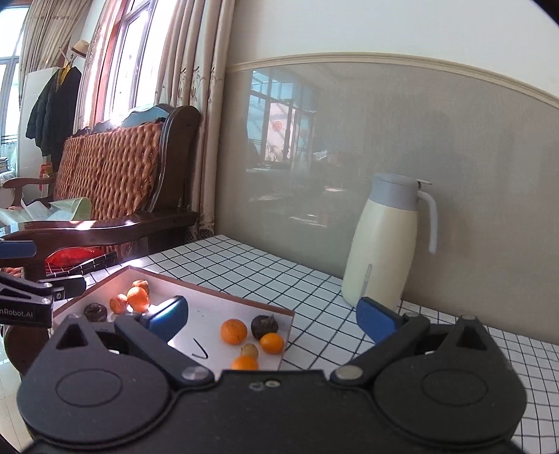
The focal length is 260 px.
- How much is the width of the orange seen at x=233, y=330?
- 3.9cm
